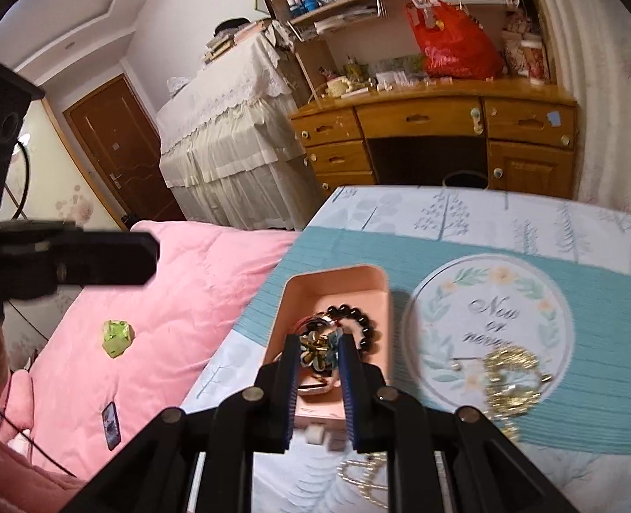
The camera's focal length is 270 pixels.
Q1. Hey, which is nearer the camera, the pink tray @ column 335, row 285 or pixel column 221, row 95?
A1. The pink tray @ column 335, row 285 sits closer.

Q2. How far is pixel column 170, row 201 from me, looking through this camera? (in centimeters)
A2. Depth: 303.7 centimeters.

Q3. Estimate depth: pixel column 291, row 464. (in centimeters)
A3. Its depth is about 21.0 centimeters.

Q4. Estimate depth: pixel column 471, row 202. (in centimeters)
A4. It's about 38.1 centimeters away.

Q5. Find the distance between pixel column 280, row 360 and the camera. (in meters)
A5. Roughly 0.098 meters from the viewpoint.

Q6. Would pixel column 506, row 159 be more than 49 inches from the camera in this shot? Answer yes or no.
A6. No.

